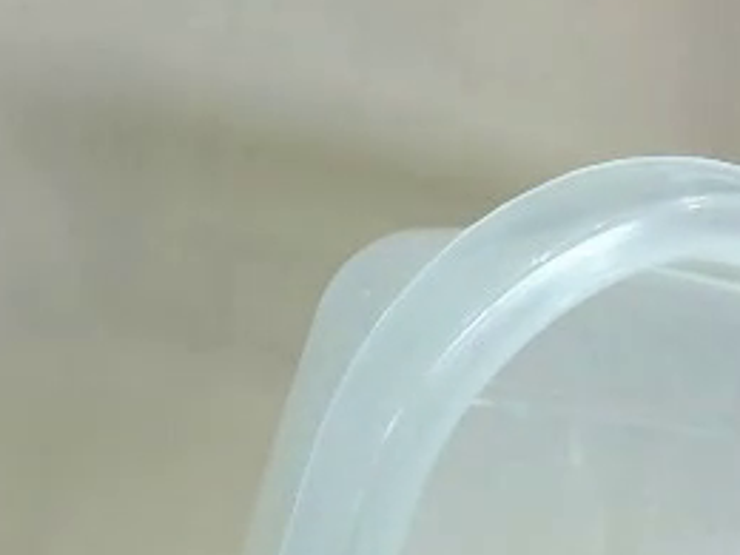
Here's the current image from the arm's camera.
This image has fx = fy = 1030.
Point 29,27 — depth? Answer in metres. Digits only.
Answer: 0.31
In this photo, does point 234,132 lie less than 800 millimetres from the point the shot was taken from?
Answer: yes
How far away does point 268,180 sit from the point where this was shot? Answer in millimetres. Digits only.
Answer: 340
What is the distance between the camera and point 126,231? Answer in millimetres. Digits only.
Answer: 329
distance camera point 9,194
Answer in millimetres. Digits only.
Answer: 317
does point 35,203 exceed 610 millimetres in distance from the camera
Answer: no
